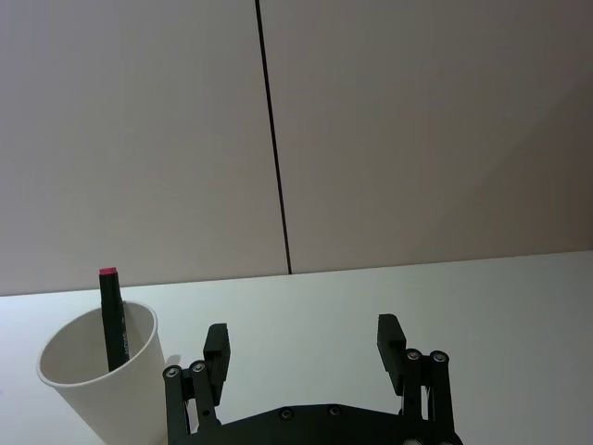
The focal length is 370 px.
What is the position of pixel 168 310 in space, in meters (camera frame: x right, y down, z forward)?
(-0.171, 0.117, 0.490)

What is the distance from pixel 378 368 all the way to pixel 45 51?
48.6cm

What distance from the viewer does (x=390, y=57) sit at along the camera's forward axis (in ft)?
1.256

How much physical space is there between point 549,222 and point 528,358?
7.72 inches

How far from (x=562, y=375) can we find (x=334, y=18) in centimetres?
42.8

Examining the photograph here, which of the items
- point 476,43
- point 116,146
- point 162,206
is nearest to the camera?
point 476,43

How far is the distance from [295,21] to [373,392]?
38.1 centimetres

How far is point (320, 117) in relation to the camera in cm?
41.6

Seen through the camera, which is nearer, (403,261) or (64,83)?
(64,83)

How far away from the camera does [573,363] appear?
1.226 ft

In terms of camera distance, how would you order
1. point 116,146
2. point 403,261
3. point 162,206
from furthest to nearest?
1. point 403,261
2. point 162,206
3. point 116,146

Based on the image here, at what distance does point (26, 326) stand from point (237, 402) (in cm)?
32.7

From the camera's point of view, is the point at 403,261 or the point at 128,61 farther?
the point at 403,261

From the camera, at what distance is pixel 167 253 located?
1.679 ft

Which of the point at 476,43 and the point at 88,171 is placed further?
the point at 88,171

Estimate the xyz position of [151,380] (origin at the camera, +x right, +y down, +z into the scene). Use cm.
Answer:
(-11.3, 12.4, 28.5)

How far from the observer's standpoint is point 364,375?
37.7 centimetres

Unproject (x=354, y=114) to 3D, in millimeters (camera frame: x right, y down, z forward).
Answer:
(67, -123, 413)

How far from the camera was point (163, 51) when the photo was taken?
38.4cm

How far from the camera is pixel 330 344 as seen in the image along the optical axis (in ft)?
1.357

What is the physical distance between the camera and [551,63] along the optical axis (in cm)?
38.1

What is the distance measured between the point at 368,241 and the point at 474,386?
0.211 m

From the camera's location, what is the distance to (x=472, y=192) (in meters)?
0.458
